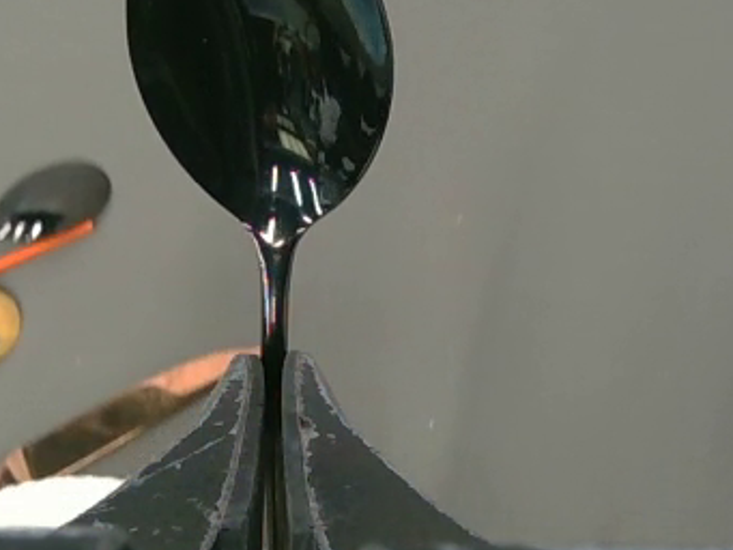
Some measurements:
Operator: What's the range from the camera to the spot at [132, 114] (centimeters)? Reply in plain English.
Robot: Along the camera's viewing axis, the spot at [132, 114] is 39.2 cm out.
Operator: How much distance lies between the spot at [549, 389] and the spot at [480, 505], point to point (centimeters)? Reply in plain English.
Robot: Taking depth into account, the spot at [549, 389] and the spot at [480, 505] are 5.1 cm apart.
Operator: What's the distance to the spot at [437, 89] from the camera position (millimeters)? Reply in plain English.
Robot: The camera is separated from the spot at [437, 89] by 384 mm.
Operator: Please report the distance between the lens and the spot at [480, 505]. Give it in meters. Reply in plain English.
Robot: The distance from the camera to the spot at [480, 505] is 0.308 m.
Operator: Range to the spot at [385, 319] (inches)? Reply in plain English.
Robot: The depth of the spot at [385, 319] is 13.4 in.
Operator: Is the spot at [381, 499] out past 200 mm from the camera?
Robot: No
